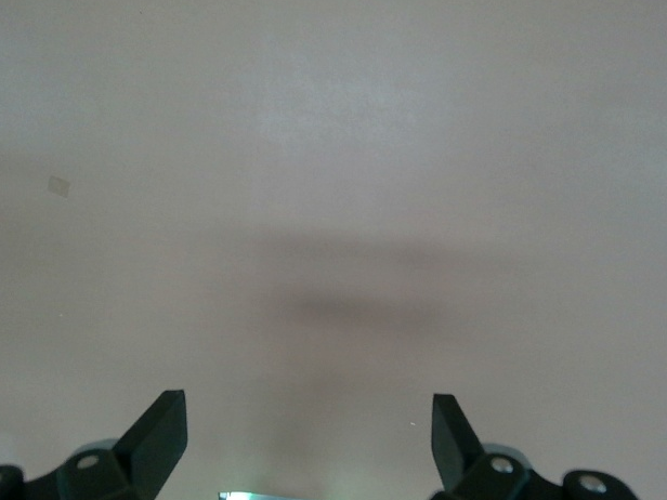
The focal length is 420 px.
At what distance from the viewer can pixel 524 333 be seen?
60.4cm

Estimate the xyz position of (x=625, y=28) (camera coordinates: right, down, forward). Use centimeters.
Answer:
(36.7, -27.9, 51.6)

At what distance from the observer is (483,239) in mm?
579

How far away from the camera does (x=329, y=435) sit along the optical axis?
0.652 metres

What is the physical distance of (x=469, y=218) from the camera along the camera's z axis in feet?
1.883

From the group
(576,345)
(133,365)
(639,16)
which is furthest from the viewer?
(133,365)

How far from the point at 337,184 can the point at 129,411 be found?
0.483 meters

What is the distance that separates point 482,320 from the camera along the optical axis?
1.977 ft

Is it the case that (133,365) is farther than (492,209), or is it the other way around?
(133,365)

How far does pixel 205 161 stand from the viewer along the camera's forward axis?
0.576 metres

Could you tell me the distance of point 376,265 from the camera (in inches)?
23.37

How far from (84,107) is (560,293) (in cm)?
71.0

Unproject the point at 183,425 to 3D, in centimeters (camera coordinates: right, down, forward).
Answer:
(-5.6, 6.6, 15.6)

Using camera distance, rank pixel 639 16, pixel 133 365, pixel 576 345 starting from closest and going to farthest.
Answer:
1. pixel 639 16
2. pixel 576 345
3. pixel 133 365

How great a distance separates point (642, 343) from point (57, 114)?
88.9 cm

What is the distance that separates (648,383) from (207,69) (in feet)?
2.532

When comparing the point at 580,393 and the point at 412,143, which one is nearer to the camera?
the point at 412,143

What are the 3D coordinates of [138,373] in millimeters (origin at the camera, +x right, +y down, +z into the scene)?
(-301, 191, 647)

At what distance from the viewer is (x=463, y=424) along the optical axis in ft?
0.397

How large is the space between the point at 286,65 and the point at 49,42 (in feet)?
1.036

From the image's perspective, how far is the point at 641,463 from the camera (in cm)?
63.6

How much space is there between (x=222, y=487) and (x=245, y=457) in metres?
0.071

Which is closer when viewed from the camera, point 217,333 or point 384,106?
point 384,106
